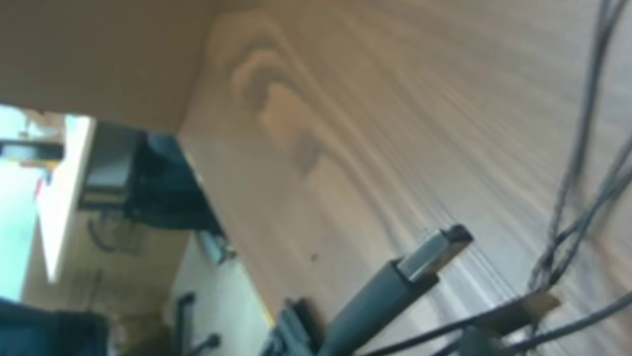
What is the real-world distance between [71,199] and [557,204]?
1.919 m

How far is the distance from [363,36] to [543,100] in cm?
18.7

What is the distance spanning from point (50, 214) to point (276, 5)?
1.854 metres

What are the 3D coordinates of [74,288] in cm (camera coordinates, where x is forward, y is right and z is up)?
(265.9, -113.7, -51.9)

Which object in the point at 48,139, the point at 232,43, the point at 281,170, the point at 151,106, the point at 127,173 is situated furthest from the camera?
the point at 127,173

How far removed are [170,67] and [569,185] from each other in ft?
1.894

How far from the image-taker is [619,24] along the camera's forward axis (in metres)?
0.280

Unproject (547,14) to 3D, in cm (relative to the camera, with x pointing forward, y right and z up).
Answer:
(31.5, 13.5, 9.5)

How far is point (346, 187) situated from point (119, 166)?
2054 mm

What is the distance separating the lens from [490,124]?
0.345 meters

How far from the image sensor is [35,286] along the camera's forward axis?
2.568 meters

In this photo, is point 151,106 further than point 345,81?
Yes

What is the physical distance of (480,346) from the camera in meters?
0.094

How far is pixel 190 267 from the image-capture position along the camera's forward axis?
277.9 centimetres

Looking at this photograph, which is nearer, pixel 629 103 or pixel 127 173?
pixel 629 103

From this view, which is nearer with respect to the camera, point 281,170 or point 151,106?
point 281,170

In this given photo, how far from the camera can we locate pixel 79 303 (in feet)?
8.903

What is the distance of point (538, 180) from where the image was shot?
31.5 cm

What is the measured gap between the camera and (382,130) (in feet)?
1.413

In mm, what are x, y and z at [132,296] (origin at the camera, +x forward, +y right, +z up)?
(2836, -919, -596)

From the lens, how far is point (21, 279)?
257.2cm

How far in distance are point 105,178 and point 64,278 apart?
60.7 cm

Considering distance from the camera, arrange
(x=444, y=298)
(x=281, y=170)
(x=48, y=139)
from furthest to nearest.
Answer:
(x=48, y=139) > (x=281, y=170) > (x=444, y=298)
